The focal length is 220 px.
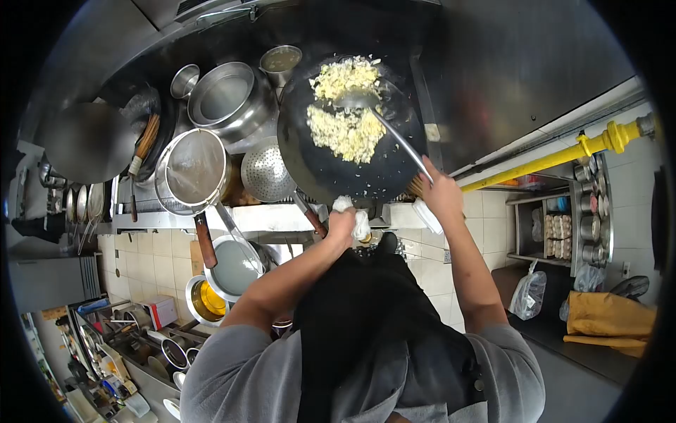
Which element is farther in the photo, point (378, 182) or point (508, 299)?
point (508, 299)

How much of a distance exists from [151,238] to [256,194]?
1.494 meters

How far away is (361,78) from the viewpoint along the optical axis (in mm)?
549

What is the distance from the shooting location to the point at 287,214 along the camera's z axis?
713 millimetres

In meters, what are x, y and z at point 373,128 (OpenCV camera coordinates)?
(0.116, -0.304, 0.668)

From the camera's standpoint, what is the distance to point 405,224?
72.7 centimetres

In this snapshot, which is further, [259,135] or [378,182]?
[259,135]

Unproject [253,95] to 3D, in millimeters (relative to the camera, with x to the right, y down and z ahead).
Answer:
(-322, -475, 680)

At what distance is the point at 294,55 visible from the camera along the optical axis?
688 millimetres

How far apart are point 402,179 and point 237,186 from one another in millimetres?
575

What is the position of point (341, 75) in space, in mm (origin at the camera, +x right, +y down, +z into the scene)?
(8, -423, 533)

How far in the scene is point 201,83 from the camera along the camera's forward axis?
64.3cm

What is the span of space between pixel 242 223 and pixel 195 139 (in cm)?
33.7

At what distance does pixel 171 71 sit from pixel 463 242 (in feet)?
4.316

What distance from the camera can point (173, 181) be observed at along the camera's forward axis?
1.789 ft

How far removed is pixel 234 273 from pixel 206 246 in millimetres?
377

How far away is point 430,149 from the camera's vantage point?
730 mm

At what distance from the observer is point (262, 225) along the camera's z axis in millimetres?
720

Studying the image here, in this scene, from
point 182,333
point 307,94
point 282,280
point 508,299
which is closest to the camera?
point 282,280

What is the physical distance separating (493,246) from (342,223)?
5.148 ft

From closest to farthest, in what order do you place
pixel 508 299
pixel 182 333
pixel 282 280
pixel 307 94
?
pixel 282 280 → pixel 307 94 → pixel 182 333 → pixel 508 299

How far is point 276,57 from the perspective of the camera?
683mm
